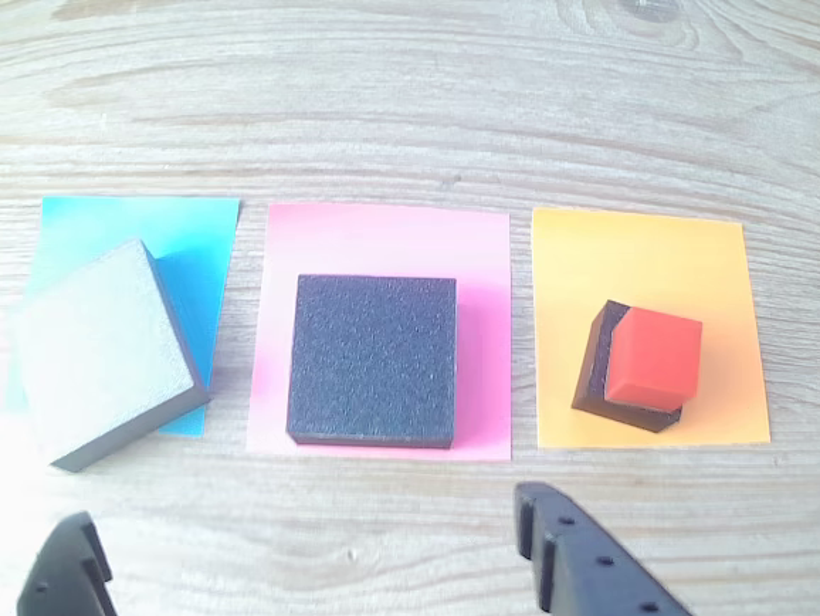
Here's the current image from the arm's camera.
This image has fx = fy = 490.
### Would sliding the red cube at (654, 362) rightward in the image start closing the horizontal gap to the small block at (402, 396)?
No.

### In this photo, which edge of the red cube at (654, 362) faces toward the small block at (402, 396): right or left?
Left.

